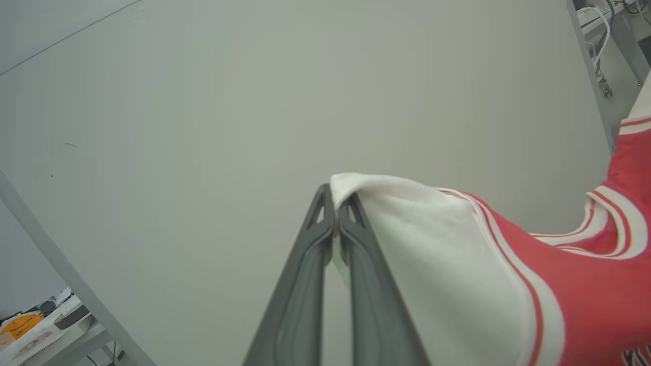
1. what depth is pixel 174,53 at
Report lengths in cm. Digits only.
36.7
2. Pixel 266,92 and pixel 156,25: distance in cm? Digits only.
19.0
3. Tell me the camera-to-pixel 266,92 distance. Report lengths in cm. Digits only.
38.9
